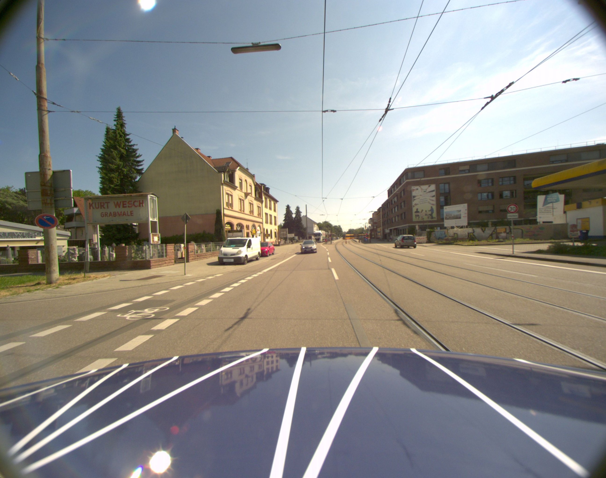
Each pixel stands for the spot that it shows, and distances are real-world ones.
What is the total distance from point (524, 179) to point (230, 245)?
6379 centimetres

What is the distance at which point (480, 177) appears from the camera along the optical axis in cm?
4638

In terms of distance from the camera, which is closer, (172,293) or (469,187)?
(172,293)

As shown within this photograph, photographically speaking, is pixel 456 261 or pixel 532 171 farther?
pixel 532 171

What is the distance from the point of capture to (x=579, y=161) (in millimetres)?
41691

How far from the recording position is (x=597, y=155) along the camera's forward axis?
4101 cm

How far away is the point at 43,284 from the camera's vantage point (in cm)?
874

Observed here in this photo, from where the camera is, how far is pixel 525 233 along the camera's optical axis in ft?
81.6

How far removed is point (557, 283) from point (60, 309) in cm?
1427

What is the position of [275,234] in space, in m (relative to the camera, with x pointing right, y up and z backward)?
(-7.17, 1.68, -53.17)

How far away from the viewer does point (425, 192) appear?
49.6m

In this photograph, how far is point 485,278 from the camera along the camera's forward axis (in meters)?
7.52

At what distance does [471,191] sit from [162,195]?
58893 millimetres

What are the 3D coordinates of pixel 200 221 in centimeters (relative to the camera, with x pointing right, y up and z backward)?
(-1352, 256, -2776)

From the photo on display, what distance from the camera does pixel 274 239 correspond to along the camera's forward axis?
50.4 m

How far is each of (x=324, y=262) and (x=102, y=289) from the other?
35.3 ft

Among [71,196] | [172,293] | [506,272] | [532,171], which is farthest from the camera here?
[532,171]

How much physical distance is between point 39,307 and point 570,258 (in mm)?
22630

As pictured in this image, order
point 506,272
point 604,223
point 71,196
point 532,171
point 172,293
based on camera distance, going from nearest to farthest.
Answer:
point 172,293 → point 506,272 → point 71,196 → point 604,223 → point 532,171

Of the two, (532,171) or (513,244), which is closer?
(513,244)

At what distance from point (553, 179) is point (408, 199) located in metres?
35.4

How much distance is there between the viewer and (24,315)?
209 inches

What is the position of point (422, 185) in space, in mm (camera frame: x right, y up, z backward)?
(27610, 13057, -49839)
